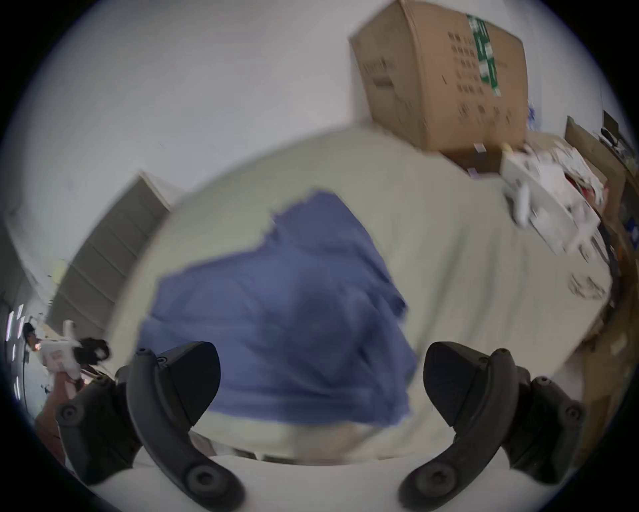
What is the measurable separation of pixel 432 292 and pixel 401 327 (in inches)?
2.76

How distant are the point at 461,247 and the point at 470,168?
1.077 ft

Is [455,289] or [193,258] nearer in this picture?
[455,289]

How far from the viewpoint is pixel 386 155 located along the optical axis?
1.738 feet

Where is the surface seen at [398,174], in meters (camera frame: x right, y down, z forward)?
(0.209, -0.215, 0.443)

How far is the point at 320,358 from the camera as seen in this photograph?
191 millimetres

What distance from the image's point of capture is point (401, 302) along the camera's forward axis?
24.3 centimetres

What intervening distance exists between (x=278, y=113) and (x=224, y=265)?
88.0 cm

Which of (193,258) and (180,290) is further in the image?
(193,258)

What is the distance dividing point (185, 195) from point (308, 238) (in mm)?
1223

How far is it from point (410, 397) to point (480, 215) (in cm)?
35.2

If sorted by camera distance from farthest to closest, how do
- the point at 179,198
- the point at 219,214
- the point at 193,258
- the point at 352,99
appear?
the point at 179,198 > the point at 352,99 > the point at 219,214 > the point at 193,258

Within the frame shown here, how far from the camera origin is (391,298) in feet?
0.81

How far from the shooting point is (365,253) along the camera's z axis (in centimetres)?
30.1

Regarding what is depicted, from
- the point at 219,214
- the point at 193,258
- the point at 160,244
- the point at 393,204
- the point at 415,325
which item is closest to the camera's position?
the point at 415,325

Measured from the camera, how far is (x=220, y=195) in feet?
2.49

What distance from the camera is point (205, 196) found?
0.85m

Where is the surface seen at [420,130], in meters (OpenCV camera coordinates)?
(0.301, -0.374, 0.427)

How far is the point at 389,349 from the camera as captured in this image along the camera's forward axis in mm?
174

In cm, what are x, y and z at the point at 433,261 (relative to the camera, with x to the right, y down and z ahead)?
(18.3, 0.9, 26.6)

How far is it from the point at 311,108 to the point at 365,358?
3.577 feet

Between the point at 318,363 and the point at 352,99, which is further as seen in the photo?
the point at 352,99

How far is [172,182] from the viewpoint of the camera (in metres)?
0.97
